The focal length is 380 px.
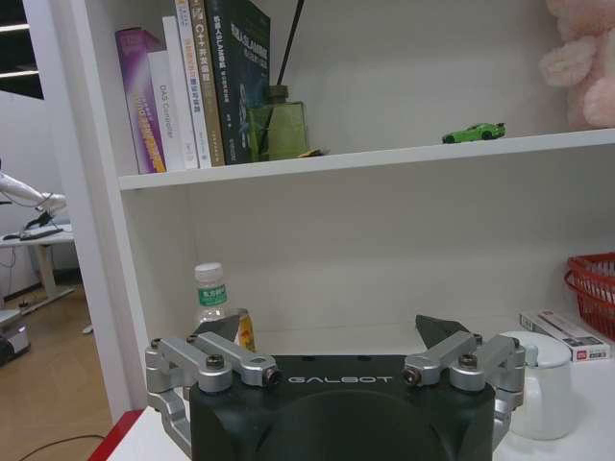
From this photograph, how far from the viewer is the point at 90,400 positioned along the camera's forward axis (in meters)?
1.986

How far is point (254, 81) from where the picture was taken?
626mm

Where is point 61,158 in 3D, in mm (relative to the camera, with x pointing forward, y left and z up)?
(756, 497, 156)

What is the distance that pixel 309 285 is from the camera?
2.548 feet

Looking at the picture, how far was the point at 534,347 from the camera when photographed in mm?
416

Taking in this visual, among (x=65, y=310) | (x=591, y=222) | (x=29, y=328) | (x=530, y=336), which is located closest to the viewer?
(x=530, y=336)

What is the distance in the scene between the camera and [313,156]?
1.699ft

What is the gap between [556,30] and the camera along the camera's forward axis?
0.654 metres

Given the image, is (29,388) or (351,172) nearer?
(351,172)

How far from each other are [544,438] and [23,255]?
4.918 m

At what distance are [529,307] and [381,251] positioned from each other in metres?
0.321

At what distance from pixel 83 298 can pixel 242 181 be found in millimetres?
3699

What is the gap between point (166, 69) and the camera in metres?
0.534

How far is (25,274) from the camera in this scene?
4.052 meters

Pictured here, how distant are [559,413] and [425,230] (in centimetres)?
38.3

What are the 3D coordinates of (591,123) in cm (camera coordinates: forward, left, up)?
(54.3, -40.9, 16.4)

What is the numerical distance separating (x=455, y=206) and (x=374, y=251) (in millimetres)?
178

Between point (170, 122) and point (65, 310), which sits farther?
point (65, 310)

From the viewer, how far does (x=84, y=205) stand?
776mm

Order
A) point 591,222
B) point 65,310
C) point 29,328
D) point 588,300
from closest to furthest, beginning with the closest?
point 588,300, point 591,222, point 29,328, point 65,310

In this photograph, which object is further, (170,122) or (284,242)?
(284,242)

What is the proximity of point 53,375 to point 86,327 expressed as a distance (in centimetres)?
69.2

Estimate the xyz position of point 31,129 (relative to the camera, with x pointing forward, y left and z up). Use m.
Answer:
(4.155, 3.076, 1.191)
